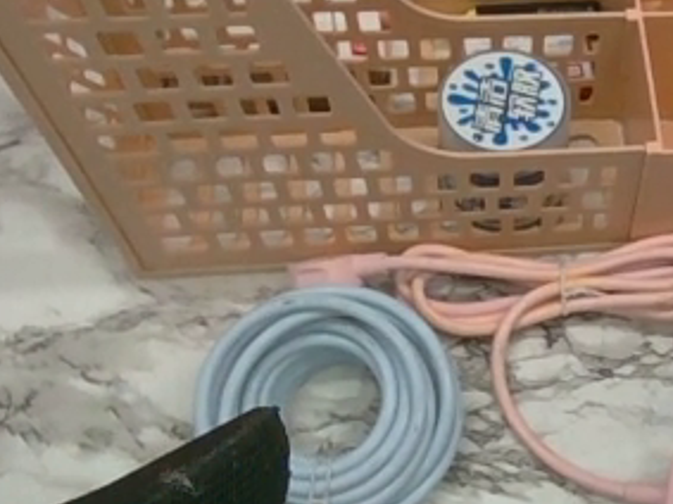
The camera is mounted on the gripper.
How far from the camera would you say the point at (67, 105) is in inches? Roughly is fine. 17 in.
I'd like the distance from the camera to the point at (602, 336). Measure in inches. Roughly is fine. 20 in.
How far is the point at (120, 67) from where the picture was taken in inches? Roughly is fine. 17 in.
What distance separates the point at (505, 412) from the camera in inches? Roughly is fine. 19 in.
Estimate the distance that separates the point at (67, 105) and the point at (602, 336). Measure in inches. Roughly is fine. 10 in.
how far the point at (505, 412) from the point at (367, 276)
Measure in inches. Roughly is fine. 4 in.
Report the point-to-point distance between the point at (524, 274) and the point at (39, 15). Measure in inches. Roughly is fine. 9 in.
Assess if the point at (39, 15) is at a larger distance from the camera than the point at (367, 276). Nope.
